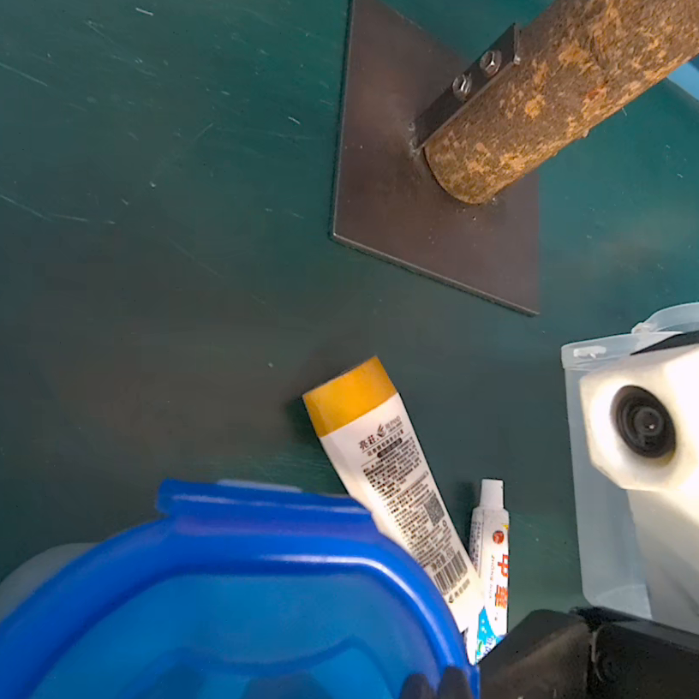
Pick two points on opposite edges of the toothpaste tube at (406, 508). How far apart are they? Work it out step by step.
Physical size ≈ 11.3 cm
Edge pixels: (337, 376), (469, 628)
Apparent size = √((469 - 337)² + (628 - 376)²) = 284 px
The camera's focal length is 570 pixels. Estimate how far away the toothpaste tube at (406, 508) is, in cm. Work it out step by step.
Distance = focal length · physical size / apparent size = 570 · 11.3 / 284 = 22.7 cm
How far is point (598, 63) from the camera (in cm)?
23.5
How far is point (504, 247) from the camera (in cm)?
31.6
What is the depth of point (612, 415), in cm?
13.7
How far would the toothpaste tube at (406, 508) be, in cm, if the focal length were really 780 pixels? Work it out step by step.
Distance = focal length · physical size / apparent size = 780 · 11.3 / 284 = 31.0 cm
